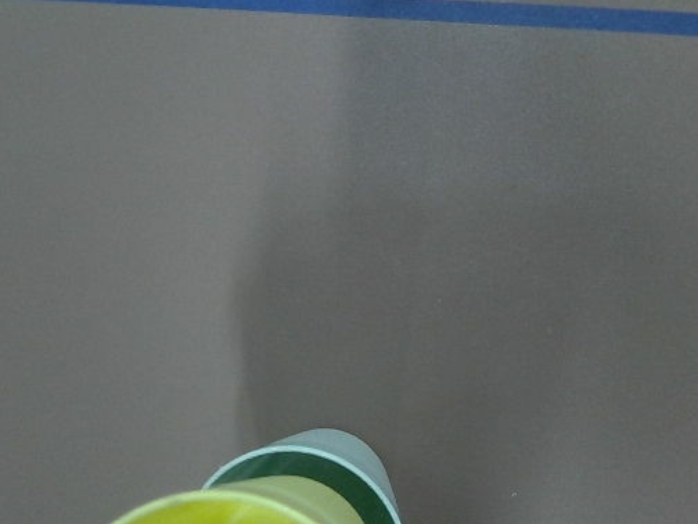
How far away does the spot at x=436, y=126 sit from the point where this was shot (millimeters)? I'd say 296 mm.
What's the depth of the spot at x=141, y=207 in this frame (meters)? 0.309 m, roughly.
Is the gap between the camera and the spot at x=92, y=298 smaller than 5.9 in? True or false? False
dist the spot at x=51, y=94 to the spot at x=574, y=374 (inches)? Roughly 11.1 in.
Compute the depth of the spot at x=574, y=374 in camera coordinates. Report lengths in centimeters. That's 28.4 cm.
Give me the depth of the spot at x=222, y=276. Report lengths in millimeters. Around 303 mm.
